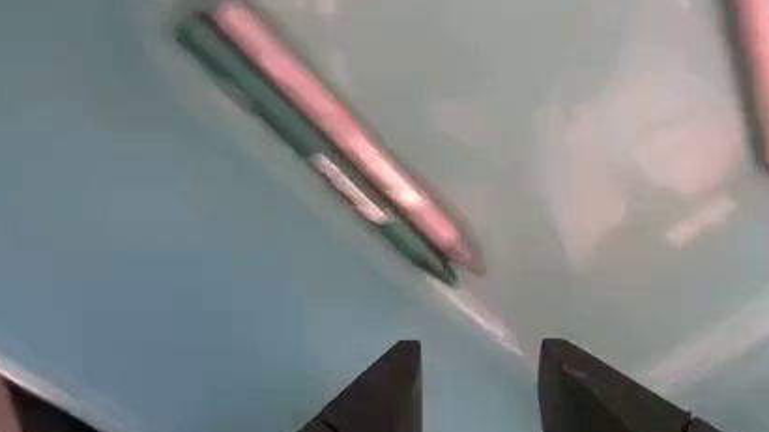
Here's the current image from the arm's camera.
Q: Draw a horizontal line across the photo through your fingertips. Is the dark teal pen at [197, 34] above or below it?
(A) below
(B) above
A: B
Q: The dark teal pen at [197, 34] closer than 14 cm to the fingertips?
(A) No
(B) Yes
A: B
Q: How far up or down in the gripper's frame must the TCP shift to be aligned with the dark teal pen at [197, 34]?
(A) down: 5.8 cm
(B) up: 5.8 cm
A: B
